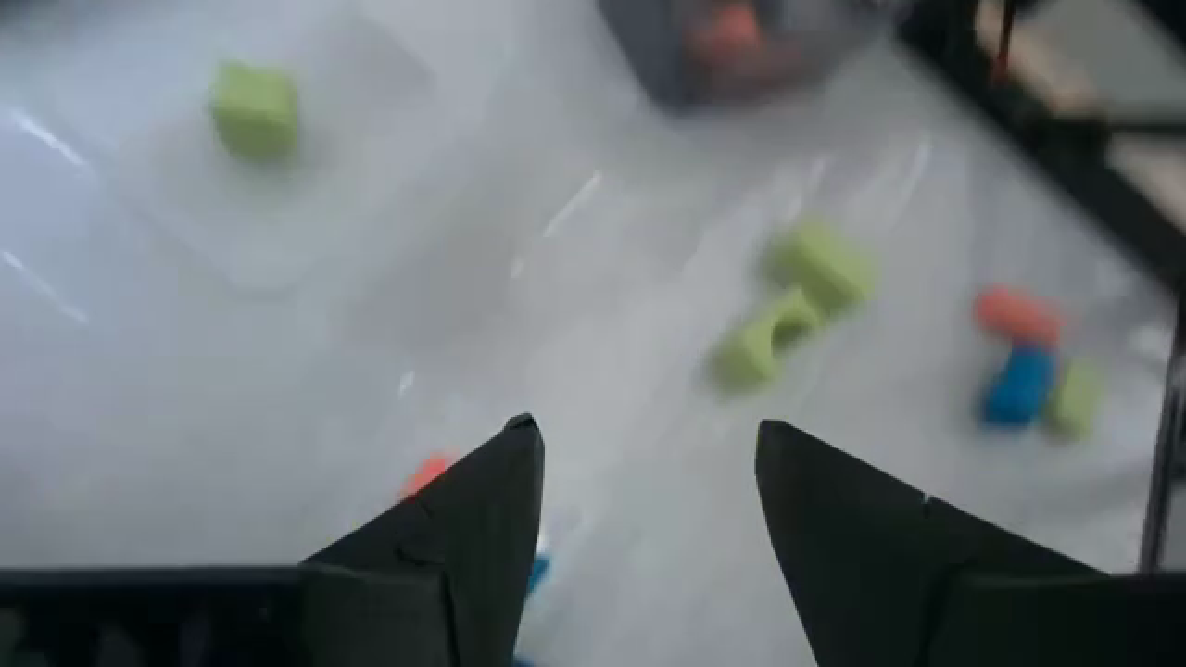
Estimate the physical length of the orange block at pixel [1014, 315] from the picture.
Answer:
0.070 m.
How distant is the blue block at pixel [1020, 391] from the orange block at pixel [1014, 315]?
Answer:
0.069 m.
